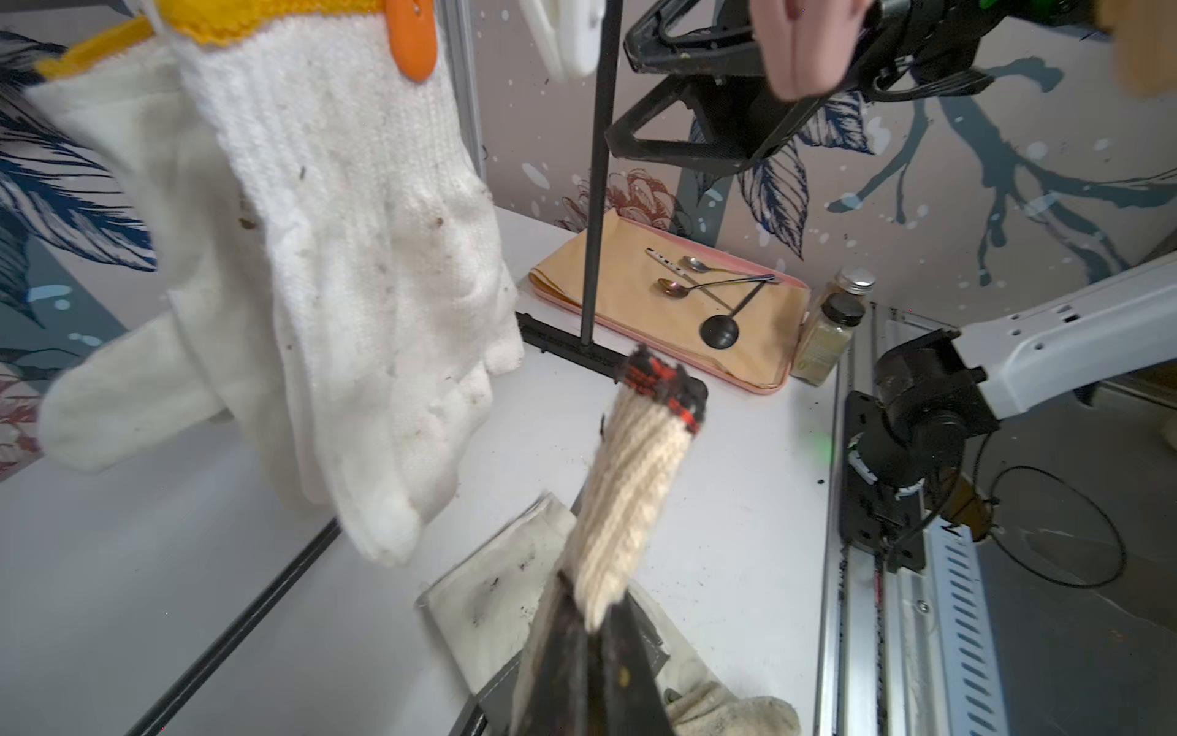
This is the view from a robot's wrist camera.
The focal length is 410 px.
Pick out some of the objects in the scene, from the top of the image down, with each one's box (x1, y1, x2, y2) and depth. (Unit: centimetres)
1. black metal rack: [128, 0, 626, 736], 51.8 cm
2. pink tray: [531, 220, 810, 395], 71.0 cm
3. glass spice jar: [813, 266, 875, 312], 49.6 cm
4. black ladle: [699, 282, 766, 350], 56.8 cm
5. glass spice jar: [790, 290, 865, 385], 48.2 cm

